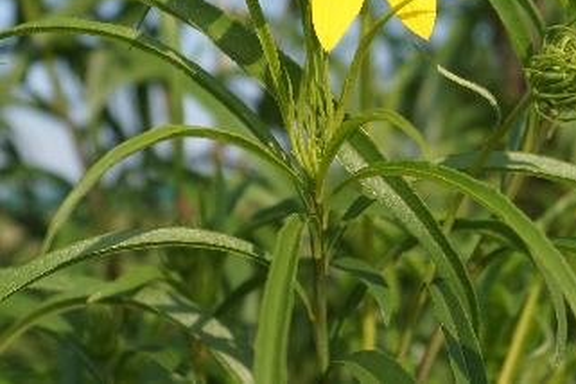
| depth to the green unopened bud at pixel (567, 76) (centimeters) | 31.4 |
